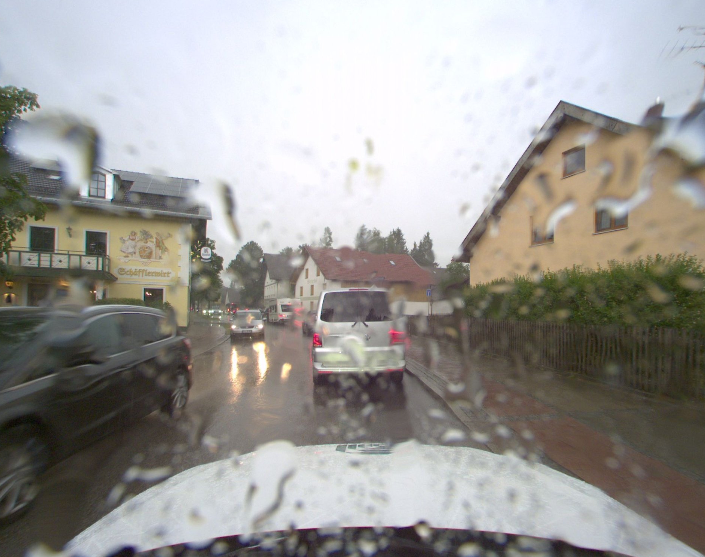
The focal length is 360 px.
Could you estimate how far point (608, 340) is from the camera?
6.21m

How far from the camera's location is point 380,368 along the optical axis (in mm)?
6556

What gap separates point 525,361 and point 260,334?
1445 centimetres

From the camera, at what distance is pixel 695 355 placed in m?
4.92

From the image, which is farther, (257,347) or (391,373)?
(257,347)

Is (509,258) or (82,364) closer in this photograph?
(82,364)

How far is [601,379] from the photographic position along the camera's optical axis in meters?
6.27

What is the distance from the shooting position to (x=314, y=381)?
6.47 m

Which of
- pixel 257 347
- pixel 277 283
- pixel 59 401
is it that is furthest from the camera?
pixel 277 283

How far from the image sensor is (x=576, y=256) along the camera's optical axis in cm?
1265

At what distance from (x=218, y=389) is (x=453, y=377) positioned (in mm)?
4584

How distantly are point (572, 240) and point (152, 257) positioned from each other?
68.6 ft

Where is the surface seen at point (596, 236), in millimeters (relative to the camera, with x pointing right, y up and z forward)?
(8150, 1372, 12039)

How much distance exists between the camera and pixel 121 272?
20.5m

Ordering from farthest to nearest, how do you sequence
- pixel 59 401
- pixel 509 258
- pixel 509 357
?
pixel 509 258 → pixel 509 357 → pixel 59 401

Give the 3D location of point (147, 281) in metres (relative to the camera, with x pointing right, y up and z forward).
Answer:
(-11.61, -0.20, 20.91)

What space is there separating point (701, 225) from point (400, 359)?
9.23 metres

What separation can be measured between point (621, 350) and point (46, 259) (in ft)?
75.7

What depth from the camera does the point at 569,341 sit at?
23.7ft

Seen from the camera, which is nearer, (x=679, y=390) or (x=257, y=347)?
(x=679, y=390)

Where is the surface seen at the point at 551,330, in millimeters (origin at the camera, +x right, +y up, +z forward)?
(4348, -1132, 7739)

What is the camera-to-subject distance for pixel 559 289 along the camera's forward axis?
25.5 feet

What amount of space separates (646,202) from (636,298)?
6.69 metres
